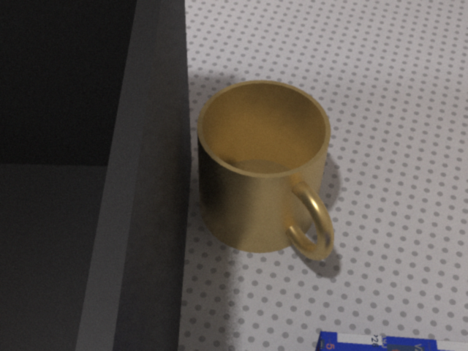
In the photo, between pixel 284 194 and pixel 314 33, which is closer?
pixel 284 194

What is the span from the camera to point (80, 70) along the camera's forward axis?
0.41m

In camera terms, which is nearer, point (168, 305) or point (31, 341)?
point (168, 305)

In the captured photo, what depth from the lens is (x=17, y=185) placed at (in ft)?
1.55

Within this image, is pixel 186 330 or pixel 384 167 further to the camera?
pixel 384 167

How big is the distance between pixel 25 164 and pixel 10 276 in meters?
0.09

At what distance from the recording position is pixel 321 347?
36.5 cm

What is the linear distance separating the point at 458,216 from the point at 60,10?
29.8 centimetres

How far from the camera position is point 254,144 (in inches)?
18.86

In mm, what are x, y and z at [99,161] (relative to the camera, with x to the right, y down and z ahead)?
(-98, -10, 482)

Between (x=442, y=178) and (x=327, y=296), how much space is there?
0.447 ft

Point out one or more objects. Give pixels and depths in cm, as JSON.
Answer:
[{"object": "mug", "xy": [264, 145], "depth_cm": 47.9}]

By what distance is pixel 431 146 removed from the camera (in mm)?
509

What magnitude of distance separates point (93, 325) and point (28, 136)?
1.038 feet

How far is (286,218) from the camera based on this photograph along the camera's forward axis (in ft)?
1.38

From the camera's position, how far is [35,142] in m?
0.47

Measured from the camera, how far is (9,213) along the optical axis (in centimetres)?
45.8

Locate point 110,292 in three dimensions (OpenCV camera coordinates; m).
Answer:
(-0.033, 0.031, 0.178)
